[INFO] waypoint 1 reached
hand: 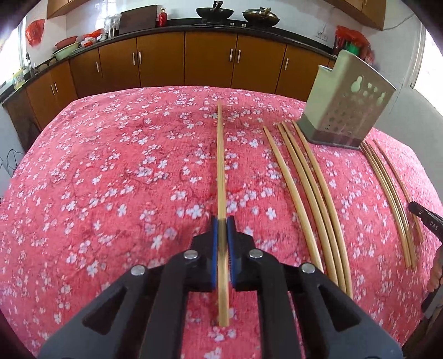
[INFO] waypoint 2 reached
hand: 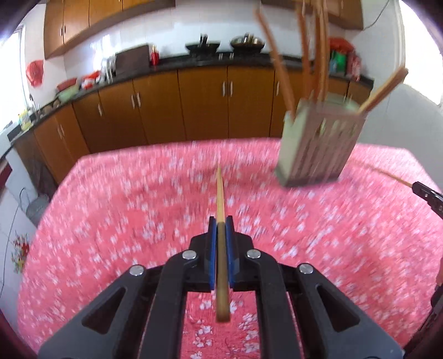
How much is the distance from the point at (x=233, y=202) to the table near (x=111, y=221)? 19.5 cm.
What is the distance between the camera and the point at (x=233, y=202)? 24.9 cm.
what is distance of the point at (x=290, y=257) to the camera 17.9 cm.
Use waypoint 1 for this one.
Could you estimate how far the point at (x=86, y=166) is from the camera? 14.9 cm.
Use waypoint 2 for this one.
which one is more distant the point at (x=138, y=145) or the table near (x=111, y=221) The point at (x=138, y=145).
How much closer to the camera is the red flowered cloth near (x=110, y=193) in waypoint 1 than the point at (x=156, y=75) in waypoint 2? 94.7 cm.
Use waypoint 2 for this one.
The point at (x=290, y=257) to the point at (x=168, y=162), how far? 27.2 cm.
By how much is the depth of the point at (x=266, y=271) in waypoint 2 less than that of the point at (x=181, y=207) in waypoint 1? 6.9 cm.
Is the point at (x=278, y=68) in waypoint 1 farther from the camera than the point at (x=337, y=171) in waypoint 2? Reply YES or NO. YES.
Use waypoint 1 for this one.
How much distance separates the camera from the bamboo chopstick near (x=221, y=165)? 16.2 cm.
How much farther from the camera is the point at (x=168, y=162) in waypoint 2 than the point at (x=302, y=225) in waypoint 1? 19.3 cm.
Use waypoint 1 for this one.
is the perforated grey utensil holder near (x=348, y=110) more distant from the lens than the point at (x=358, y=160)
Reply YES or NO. NO.
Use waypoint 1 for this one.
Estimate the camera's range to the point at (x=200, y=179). 15.5 cm.
